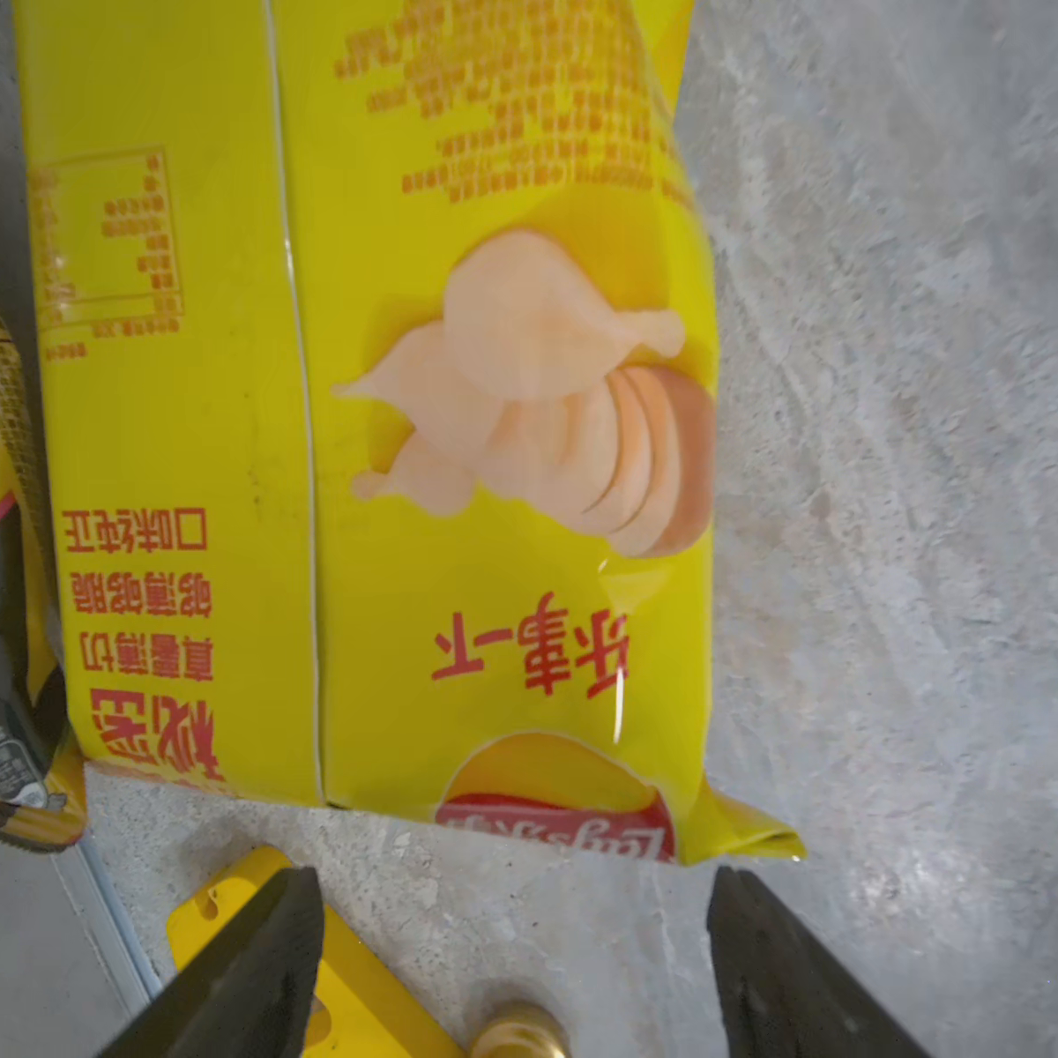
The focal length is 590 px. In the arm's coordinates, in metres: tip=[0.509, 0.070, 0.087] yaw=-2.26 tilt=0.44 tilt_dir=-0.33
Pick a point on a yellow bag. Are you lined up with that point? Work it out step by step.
Yellow bag: pixel (373, 251)
Spot straight below the gripper: (560, 730)
Offset right in the image ≈ -0.022 m
Offset up in the image ≈ 0.094 m
Image right, in the arm's axes = (cos(yaw), sin(yaw)) = (cos(-2.26), sin(-2.26)) = (-0.636, -0.772)
Image up, in the arm's axes = (-sin(yaw), cos(yaw)) = (0.772, -0.636)
Move = offset right × image right + offset up × image up = -0.022 × (-0.636, -0.772) + 0.094 × (0.772, -0.636) = (0.087, -0.043) m
Target = tip + move = (0.509, 0.070) + (0.087, -0.043) = (0.596, 0.027) m
Distance to move = √(0.087² + (-0.043)²) = 0.097 m
Lined up (within 0.02 m)? 0.097 ≥ 0.02, so no
